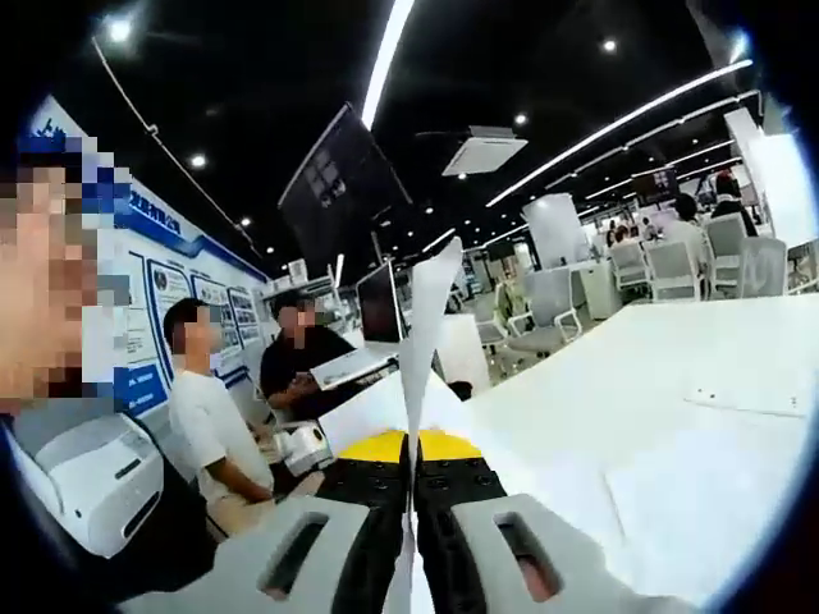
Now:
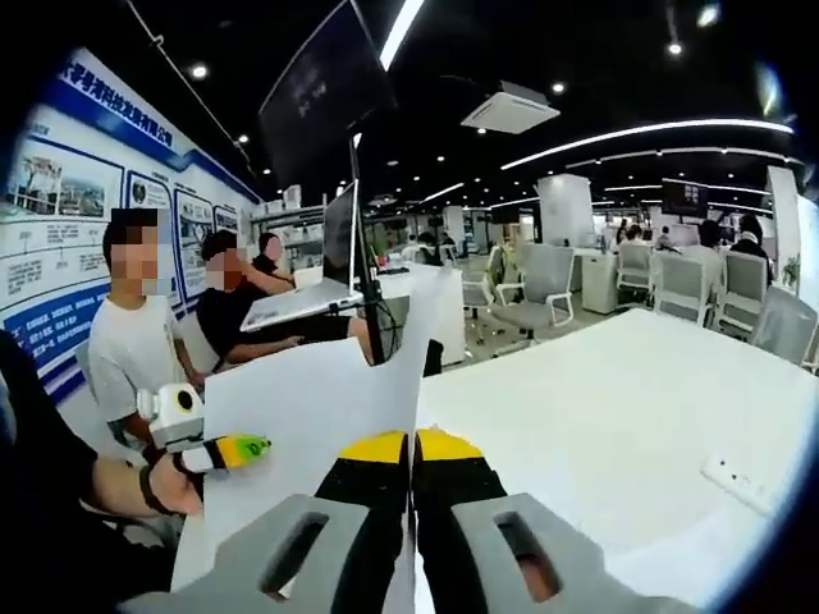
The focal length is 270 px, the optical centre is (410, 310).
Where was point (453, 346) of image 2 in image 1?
[481, 384]
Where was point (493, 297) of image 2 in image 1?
[507, 331]
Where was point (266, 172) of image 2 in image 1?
[270, 250]
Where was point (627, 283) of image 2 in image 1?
[627, 283]
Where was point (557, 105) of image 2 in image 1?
[523, 135]
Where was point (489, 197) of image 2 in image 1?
[481, 235]
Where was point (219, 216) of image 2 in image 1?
[234, 298]
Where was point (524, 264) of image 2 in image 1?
[528, 294]
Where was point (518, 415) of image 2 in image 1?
[543, 403]
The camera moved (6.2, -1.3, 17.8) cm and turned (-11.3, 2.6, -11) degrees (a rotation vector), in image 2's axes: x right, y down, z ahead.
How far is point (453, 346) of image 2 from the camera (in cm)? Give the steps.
Same point in image 1: (481, 384)
Lens distortion: small
Without the rotation = (481, 384) rotated by (11.3, -2.6, 11) degrees = (456, 339)
Shift in y = 339 - 346 = -7 px, too small to triangulate
Depth ≈ 212.4 cm
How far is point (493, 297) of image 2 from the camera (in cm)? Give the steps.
Same point in image 1: (507, 331)
Lens distortion: small
Without the rotation = (507, 331) rotated by (11.3, -2.6, 11) degrees = (493, 295)
Shift in y = 295 - 297 = -2 px, too small to triangulate
Depth ≈ 233.1 cm
